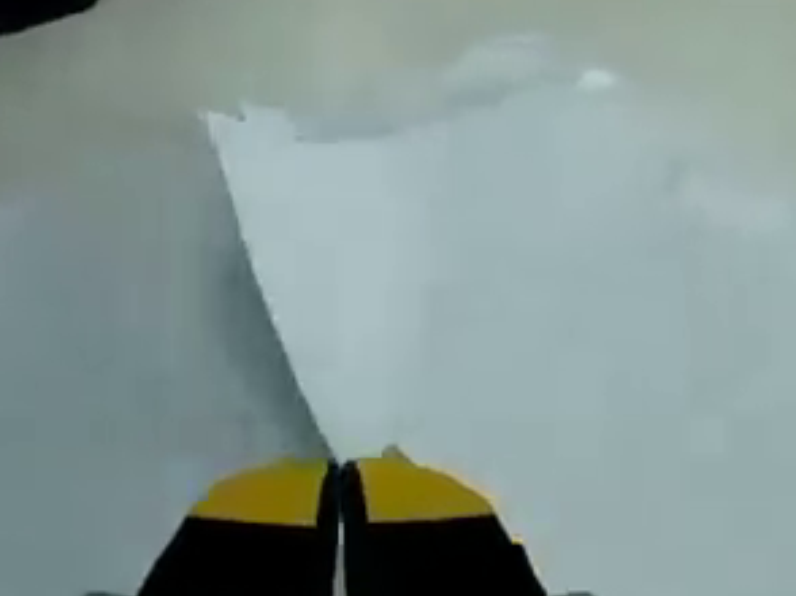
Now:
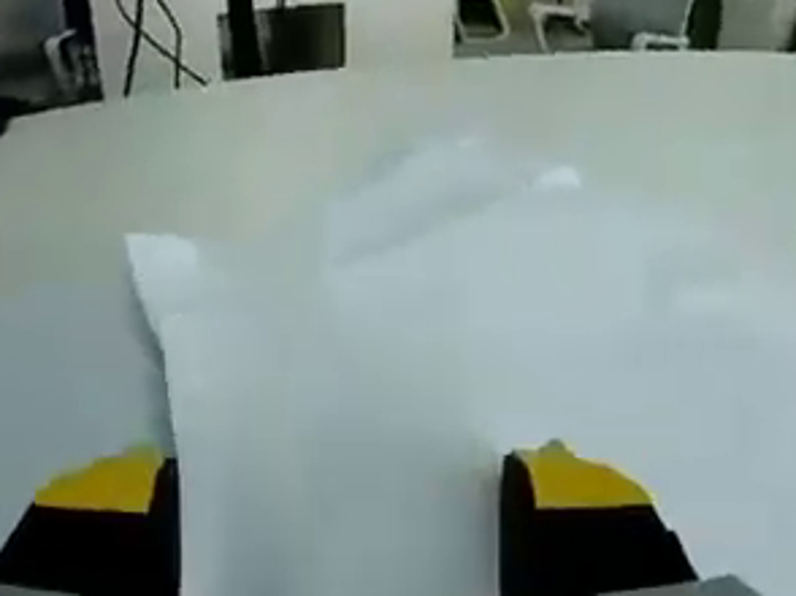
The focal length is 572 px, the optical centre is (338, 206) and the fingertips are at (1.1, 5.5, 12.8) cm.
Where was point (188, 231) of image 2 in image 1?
[263, 101]
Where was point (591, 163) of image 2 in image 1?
[633, 69]
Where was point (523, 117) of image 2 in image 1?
[578, 20]
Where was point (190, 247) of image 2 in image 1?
[267, 115]
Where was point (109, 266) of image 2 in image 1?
[188, 135]
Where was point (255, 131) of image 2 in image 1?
[328, 12]
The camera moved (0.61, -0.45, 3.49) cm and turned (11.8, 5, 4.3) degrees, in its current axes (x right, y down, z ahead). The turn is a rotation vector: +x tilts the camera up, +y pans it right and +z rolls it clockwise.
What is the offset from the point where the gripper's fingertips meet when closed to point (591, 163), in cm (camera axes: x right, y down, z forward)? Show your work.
Same point in image 1: (633, 69)
Lens distortion: too large to triangulate
Estimated depth ≈ 27.7 cm
Right of the camera ≈ 13.2 cm
Down from the camera ≈ -2.2 cm
From the fingertips = (right, down, depth) − fingertips = (13.2, -2.2, 27.7) − (1.1, 5.5, 12.8) = (12.1, -7.7, 14.9) cm
Would closing now pinch that exact spot? no
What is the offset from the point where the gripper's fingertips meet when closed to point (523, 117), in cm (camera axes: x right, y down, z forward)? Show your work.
Same point in image 1: (578, 20)
Lens distortion: too large to triangulate
Estimated depth ≈ 34.5 cm
Right of the camera ≈ 11.7 cm
Down from the camera ≈ -5.6 cm
From the fingertips = (right, down, depth) − fingertips = (11.7, -5.6, 34.5) − (1.1, 5.5, 12.8) = (10.6, -11.1, 21.7) cm
Would closing now pinch that exact spot? no
